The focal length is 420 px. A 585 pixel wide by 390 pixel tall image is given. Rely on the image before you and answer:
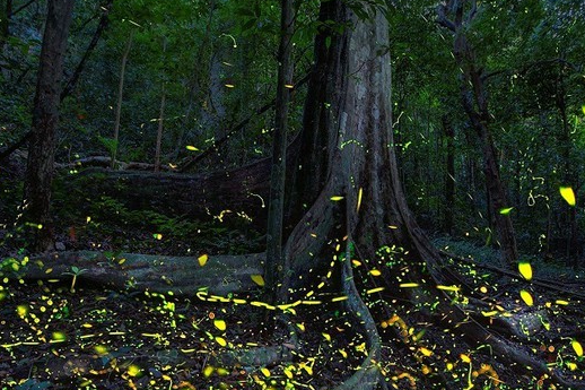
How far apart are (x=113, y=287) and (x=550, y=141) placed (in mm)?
13090

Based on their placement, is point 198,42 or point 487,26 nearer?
point 487,26

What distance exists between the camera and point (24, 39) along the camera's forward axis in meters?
15.6

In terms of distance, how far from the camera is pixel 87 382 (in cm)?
273

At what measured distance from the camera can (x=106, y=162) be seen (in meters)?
9.66

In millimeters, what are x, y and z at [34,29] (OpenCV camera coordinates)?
(-9262, -5934, 16635)

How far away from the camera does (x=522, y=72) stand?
35.3 ft

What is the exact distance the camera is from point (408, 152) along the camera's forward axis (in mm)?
16798

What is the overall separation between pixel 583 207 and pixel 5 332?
17.4 meters

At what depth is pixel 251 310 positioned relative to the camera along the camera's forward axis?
436 cm

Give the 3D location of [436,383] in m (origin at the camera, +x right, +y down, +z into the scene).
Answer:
(1.35, 1.77, 3.68)

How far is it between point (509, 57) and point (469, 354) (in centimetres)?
1037

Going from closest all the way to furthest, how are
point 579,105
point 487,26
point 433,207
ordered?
point 487,26 → point 579,105 → point 433,207

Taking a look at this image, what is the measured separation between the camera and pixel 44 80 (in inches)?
182

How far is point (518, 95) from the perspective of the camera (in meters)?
11.7

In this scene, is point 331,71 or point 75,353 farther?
point 331,71

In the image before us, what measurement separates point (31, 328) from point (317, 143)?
138 inches

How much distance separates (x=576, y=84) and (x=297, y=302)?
1026cm

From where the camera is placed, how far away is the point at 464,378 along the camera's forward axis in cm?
378

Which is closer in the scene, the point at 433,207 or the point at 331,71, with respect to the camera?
the point at 331,71

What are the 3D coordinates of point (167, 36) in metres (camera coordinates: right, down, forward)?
(-2.65, -3.40, 9.61)

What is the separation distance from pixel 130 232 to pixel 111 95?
1104cm

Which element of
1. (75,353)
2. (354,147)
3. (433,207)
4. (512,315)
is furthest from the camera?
(433,207)
